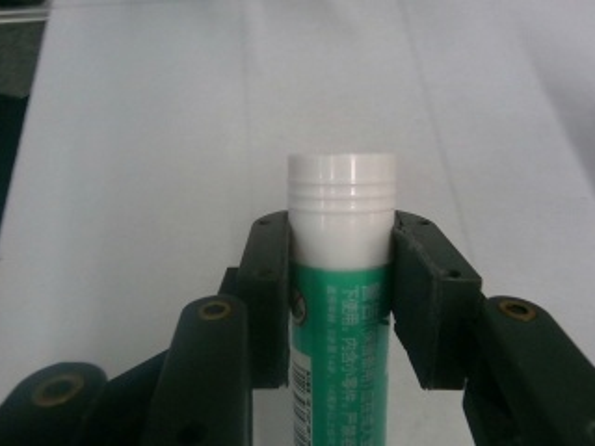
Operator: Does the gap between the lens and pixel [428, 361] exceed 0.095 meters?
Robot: No
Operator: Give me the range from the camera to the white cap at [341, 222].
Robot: 0.091 meters
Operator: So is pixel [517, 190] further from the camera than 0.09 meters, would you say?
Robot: Yes
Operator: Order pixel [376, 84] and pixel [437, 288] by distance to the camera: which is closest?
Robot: Pixel [437, 288]
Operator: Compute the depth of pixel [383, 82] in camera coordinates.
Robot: 0.206 meters
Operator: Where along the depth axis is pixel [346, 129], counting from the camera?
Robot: 0.195 meters
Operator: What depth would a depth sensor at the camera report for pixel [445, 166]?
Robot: 0.187 meters
